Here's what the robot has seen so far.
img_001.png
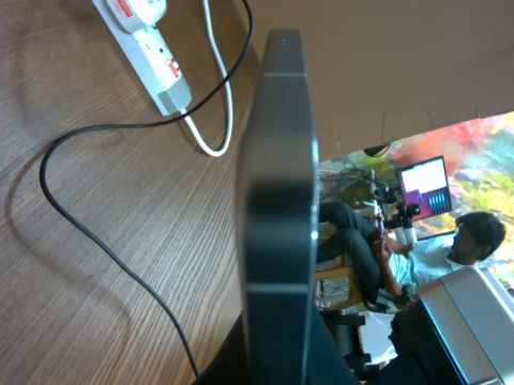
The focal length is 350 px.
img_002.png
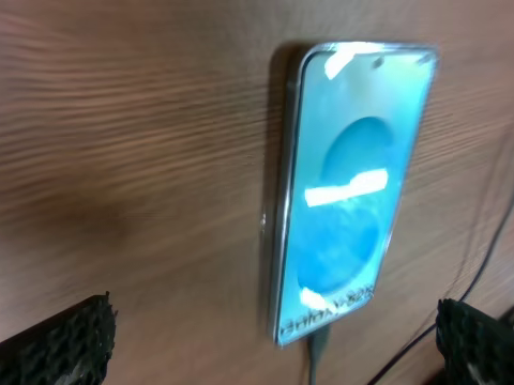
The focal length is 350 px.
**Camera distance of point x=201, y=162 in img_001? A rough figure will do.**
20 inches.

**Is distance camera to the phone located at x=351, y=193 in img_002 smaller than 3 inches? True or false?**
False.

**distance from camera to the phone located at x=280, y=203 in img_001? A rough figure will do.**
2 inches.

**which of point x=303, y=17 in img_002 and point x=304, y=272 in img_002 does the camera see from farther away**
Point x=304, y=272 in img_002.

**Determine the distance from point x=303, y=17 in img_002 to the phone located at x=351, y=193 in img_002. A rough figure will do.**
3 inches.

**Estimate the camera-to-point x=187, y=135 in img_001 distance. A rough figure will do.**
19 inches.

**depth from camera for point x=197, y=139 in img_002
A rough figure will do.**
4 inches.

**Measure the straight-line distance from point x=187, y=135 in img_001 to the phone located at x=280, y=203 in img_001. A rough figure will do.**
18 inches.

